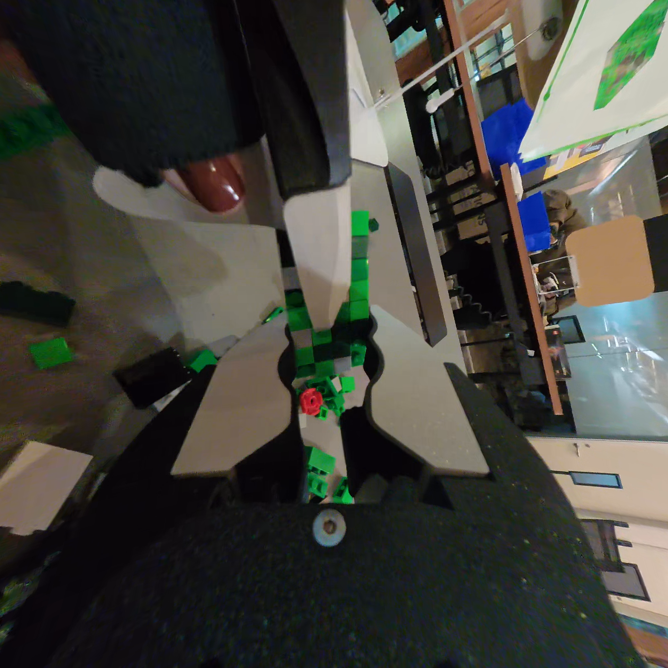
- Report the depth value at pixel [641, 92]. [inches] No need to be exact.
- Estimated at 9in.
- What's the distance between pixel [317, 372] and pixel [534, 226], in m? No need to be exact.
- I'd say 1.64m.
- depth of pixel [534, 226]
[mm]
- That's 1338mm.
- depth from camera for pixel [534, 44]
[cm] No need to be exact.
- About 22cm from the camera.
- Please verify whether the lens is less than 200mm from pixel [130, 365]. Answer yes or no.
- Yes.
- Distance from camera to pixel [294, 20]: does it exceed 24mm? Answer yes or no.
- Yes.
